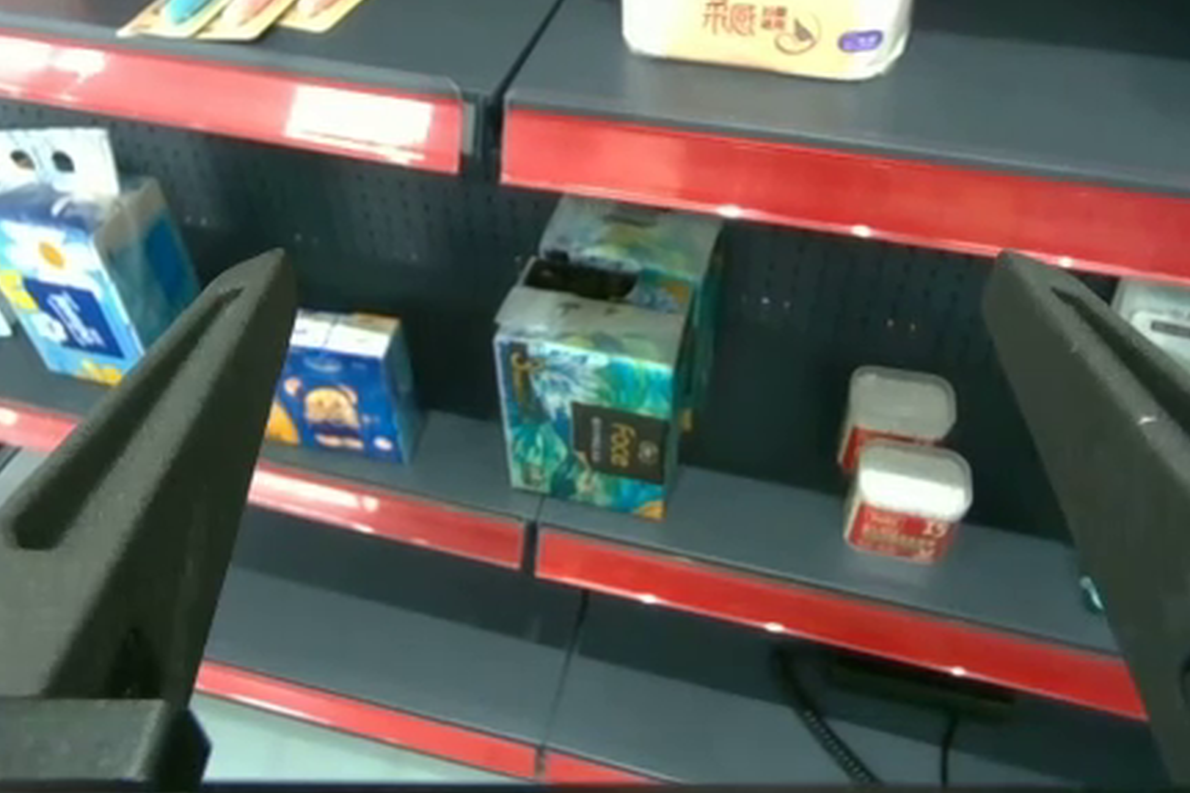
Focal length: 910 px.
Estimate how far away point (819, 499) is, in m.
0.764
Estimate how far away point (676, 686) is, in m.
0.992
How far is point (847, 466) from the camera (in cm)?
75.6
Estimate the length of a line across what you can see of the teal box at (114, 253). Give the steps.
True size ≈ 15.8 cm
Edges: (15, 311), (170, 221)
Size in the image = √((170 - 15)² + (311 - 221)²) = 179 px
